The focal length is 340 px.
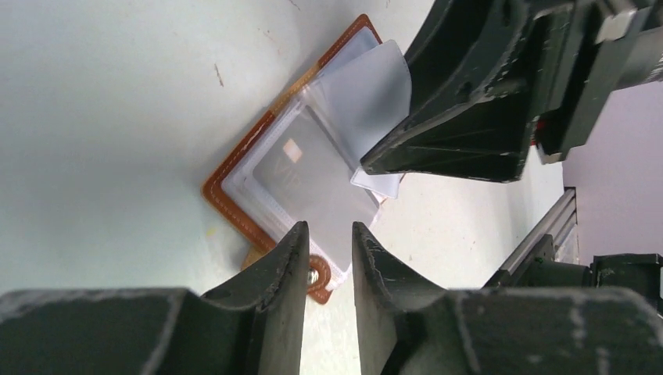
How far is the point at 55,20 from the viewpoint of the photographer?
0.119m

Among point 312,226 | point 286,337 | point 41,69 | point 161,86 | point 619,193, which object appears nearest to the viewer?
point 286,337

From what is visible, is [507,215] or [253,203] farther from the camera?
[507,215]

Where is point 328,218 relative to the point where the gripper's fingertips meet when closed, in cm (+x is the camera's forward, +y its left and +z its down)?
(4.2, 0.1, -0.1)

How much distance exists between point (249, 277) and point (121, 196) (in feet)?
0.267

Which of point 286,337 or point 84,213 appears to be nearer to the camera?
point 286,337

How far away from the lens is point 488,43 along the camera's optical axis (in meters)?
0.119

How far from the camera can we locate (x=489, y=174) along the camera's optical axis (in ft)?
0.560

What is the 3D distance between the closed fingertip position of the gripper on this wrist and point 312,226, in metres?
0.036

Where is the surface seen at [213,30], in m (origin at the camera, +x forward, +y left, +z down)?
(0.159, 0.057, -0.076)

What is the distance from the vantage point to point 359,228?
0.132 m

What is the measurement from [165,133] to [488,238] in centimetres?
35.1

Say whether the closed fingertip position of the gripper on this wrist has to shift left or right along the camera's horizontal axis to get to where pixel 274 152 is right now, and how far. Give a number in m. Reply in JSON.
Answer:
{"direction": "left", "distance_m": 0.028}

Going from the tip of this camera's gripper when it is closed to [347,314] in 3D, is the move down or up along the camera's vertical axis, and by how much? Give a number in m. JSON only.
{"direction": "down", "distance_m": 0.065}

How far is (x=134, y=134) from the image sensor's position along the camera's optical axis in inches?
5.36

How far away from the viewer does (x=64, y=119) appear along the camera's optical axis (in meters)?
0.121

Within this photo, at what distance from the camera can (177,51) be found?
148 mm

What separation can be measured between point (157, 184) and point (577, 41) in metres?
0.165

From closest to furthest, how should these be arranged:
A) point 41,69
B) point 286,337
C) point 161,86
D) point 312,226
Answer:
point 286,337
point 41,69
point 161,86
point 312,226

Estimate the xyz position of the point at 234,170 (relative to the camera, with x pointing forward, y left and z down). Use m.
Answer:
(0.159, 0.046, -0.009)

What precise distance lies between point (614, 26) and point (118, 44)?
176mm

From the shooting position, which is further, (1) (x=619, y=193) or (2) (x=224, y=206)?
(1) (x=619, y=193)

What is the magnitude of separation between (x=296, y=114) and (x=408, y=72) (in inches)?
2.45

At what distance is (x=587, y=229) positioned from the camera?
2.212ft

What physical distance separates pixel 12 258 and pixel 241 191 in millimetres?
82

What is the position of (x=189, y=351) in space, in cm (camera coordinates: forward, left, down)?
(3.4, 1.5, 1.6)

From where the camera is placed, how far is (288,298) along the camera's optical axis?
3.05 inches
